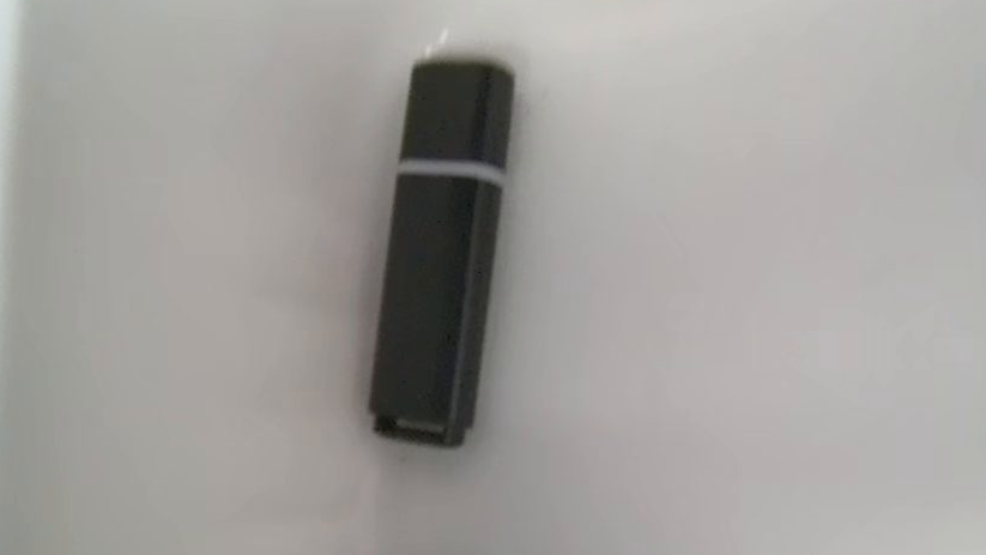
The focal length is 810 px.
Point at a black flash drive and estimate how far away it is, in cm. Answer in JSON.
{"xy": [460, 94], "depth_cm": 12.5}
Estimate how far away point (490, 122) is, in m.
0.12
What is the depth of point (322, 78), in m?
0.11
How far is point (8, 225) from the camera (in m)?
0.07
